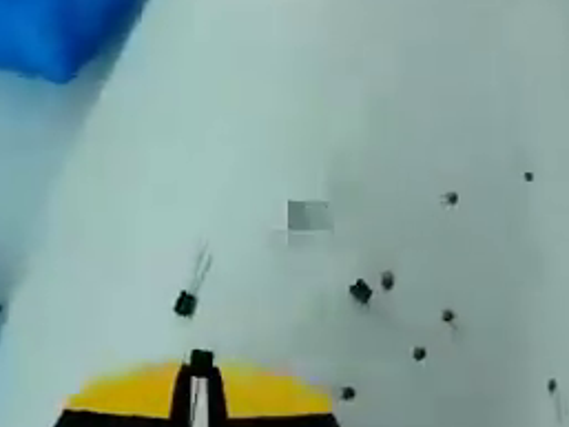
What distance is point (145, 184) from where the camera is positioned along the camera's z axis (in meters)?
0.19

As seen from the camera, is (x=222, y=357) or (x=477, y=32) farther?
(x=477, y=32)

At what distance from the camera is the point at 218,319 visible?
17.3 cm

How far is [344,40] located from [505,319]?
154mm

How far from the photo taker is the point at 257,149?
0.654 ft

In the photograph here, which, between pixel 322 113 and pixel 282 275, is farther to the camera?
pixel 322 113

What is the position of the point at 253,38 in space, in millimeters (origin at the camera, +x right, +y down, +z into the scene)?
(-13, -86, 221)

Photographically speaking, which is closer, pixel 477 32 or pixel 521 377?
pixel 521 377

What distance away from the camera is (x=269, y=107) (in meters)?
0.21

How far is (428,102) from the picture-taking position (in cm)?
21.7

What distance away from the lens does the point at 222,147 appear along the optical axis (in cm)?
19.8

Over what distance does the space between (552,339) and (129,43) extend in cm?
24.8

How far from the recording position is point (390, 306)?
0.18 m

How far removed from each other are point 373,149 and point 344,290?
0.06 meters

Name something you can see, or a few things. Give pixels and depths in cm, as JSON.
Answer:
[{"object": "white table", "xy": [373, 23], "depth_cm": 23.2}]

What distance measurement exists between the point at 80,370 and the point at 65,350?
0.033 ft

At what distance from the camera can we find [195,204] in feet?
0.62

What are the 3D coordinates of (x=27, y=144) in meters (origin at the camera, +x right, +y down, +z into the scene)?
(-0.117, -0.030, 0.189)
